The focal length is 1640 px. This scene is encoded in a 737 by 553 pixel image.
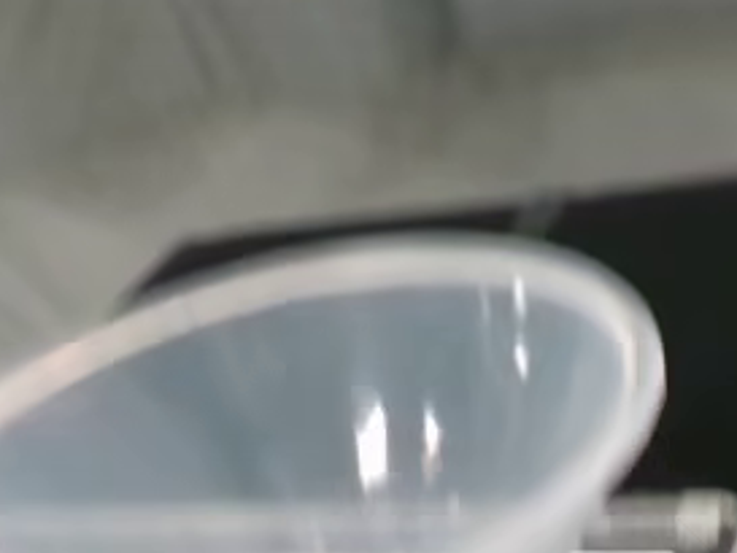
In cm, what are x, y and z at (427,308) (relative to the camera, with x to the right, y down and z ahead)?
(0.8, 0.4, 21.5)

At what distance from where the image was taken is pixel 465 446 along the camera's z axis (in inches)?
8.30

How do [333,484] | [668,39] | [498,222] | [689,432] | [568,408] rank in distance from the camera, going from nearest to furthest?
[568,408]
[333,484]
[689,432]
[498,222]
[668,39]

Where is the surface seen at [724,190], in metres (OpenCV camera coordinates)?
(0.160, -0.039, 0.735)

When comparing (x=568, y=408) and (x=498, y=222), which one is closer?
(x=568, y=408)

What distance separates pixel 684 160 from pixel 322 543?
0.933 metres

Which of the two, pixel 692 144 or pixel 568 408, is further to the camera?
pixel 692 144

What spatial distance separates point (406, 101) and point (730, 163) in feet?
0.748

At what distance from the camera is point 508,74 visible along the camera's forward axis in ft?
3.649

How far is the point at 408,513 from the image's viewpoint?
213 mm

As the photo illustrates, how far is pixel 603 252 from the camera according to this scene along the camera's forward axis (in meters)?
0.719

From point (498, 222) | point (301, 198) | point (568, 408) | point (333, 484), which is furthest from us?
point (301, 198)

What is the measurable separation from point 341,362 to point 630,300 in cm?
46.2

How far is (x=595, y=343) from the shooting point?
0.636 feet

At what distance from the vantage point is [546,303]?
8.00 inches

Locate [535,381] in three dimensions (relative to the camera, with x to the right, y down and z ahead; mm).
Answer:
(21, 13, 203)

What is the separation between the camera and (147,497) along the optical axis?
0.727ft

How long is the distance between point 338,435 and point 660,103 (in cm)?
90.6

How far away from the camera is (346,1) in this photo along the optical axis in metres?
1.038

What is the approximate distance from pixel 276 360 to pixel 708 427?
1.219 feet

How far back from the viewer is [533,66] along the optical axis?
1.104 m

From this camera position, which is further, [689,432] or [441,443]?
[689,432]

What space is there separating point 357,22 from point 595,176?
211 mm
